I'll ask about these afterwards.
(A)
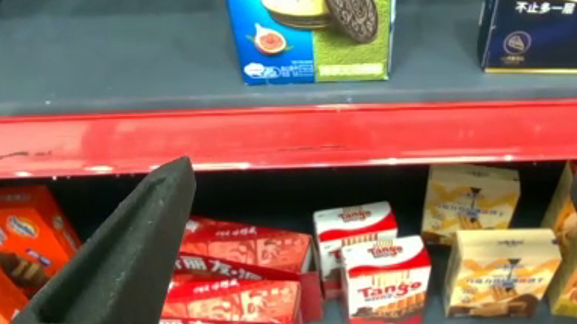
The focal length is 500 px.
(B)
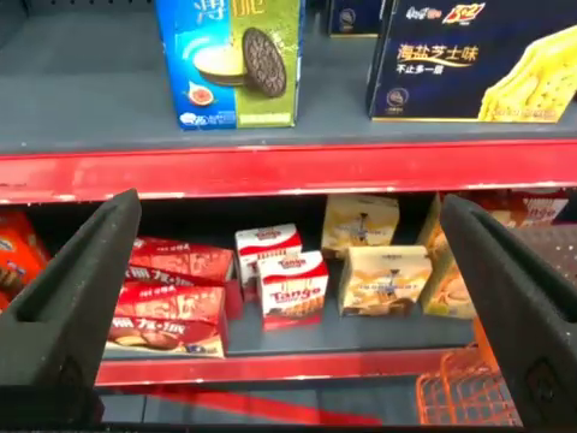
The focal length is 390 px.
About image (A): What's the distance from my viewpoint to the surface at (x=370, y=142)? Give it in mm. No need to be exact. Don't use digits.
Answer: two hundred eighty-three millimetres
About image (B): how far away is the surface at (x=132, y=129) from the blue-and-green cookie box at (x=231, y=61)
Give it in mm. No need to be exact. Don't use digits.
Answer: ninety-three millimetres
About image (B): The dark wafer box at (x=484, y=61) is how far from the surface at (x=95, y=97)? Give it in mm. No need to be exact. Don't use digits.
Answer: two hundred eighty-five millimetres
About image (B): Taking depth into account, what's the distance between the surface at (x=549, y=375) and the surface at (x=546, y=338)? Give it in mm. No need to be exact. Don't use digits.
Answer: seven millimetres
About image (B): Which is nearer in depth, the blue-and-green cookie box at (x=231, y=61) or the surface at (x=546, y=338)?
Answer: the surface at (x=546, y=338)
